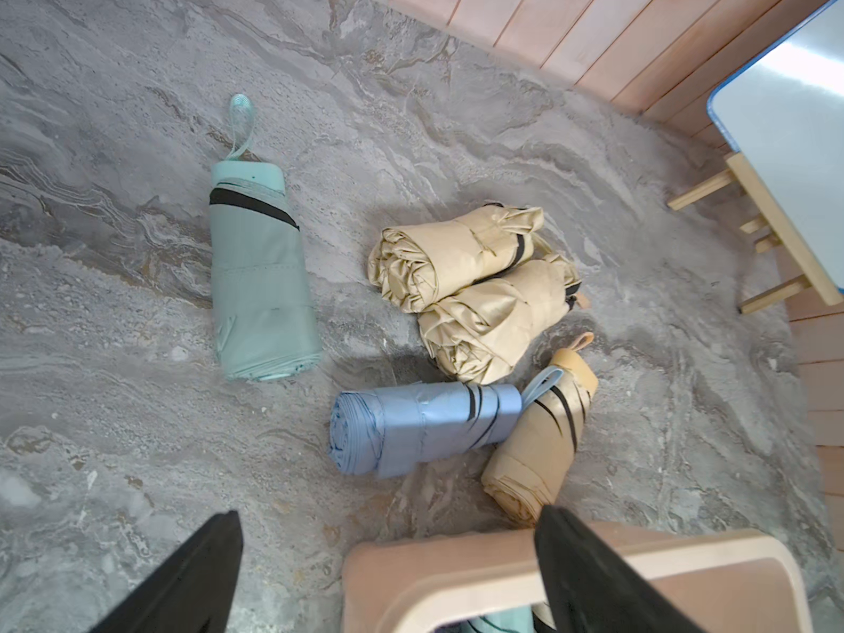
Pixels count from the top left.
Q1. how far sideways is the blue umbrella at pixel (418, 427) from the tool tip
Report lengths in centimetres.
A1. right 2.1

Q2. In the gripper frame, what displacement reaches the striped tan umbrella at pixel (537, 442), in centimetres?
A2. right 12.2, down 12.8, forward 15.8

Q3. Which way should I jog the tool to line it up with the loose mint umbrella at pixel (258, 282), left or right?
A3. left

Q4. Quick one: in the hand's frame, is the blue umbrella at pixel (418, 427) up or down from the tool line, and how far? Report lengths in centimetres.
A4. down 8.8

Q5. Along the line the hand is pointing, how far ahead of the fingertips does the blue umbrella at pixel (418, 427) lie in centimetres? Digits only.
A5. 12.9

